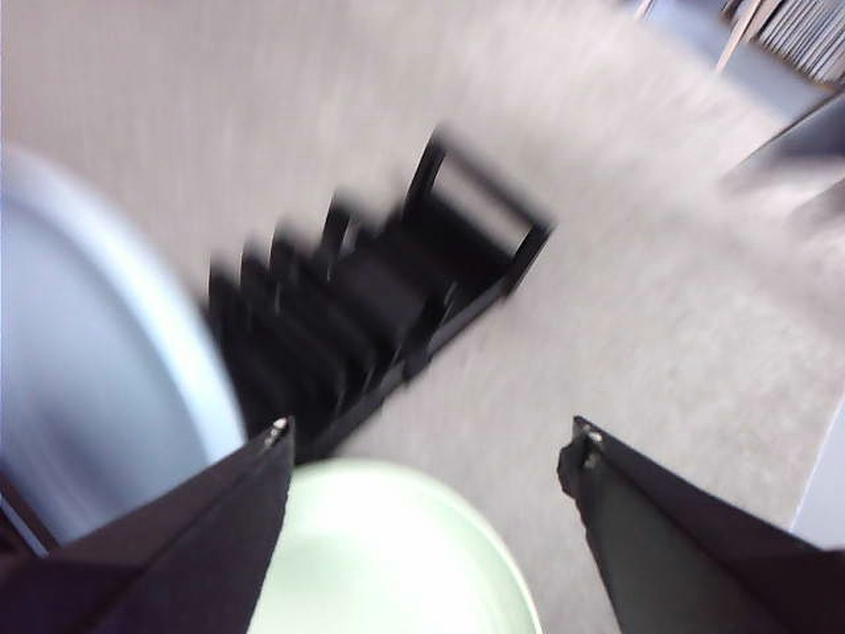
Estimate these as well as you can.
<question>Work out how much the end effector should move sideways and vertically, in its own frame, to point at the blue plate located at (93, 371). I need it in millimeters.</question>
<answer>150 to the left; 44 down</answer>
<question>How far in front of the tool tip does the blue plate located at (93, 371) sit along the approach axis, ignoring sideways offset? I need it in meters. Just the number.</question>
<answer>0.134</answer>
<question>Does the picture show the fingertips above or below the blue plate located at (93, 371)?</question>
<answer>below</answer>
